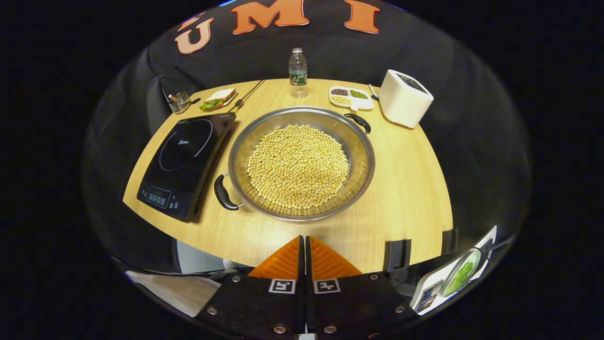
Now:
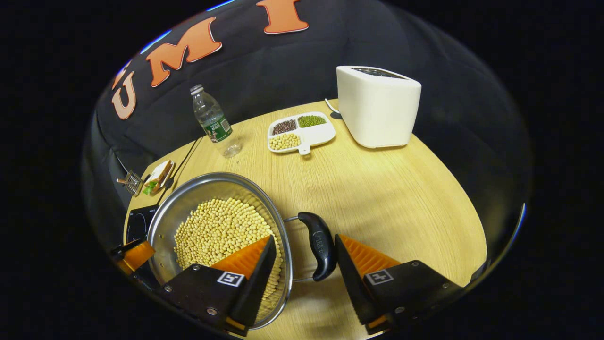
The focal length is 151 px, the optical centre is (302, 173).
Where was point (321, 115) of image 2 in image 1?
[365, 94]
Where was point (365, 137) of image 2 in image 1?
[390, 115]
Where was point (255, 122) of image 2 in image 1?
[314, 81]
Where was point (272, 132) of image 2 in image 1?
[331, 92]
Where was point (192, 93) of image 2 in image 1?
[294, 52]
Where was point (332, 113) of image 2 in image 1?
[372, 95]
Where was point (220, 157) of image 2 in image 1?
[288, 95]
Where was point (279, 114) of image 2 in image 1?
[335, 82]
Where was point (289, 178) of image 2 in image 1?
hidden
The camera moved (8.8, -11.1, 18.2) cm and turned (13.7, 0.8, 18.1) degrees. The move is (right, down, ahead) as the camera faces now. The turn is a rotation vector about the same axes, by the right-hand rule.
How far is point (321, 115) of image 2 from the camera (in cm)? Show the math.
Same point in image 1: (365, 94)
Lens distortion: too large to triangulate
Depth ≈ 35.7 cm
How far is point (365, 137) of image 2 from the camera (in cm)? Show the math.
Same point in image 1: (390, 115)
Lens distortion: too large to triangulate
Depth ≈ 24.3 cm
